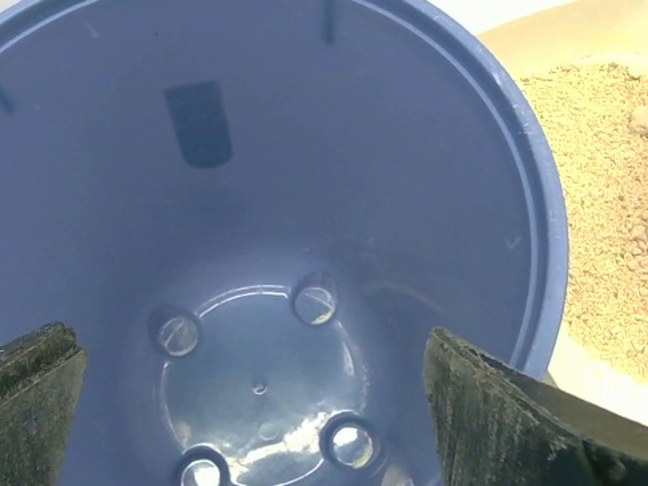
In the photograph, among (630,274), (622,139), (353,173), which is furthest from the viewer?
(622,139)

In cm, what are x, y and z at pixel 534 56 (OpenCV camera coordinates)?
(18.2, -16.3, 53.2)

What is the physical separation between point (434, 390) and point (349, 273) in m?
0.278

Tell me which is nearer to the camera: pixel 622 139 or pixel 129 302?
pixel 129 302

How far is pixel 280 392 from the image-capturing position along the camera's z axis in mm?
424

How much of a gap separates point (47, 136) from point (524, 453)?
0.256 meters

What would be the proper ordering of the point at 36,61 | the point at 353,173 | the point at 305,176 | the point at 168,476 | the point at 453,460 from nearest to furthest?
the point at 453,460
the point at 36,61
the point at 353,173
the point at 305,176
the point at 168,476

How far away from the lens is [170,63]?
279 millimetres

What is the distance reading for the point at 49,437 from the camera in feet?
0.400

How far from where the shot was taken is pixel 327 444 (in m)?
0.407

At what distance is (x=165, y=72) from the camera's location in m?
0.283

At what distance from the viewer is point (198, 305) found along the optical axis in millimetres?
456

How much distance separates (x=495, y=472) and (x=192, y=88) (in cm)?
24.8

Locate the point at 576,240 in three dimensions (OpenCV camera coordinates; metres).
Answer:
(0.197, -0.001, 0.473)

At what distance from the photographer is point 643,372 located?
43.3 centimetres

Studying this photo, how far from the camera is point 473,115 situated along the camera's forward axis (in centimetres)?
21.9

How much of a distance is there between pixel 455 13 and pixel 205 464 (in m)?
0.488

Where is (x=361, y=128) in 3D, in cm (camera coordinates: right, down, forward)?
(1.7, -5.5, 28.5)

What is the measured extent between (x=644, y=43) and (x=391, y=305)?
1.169 feet

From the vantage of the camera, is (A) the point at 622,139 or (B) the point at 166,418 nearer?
(B) the point at 166,418

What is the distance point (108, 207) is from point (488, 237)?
0.218 metres

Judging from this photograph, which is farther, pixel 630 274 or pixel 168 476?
pixel 630 274

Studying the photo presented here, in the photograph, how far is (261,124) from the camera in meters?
0.320
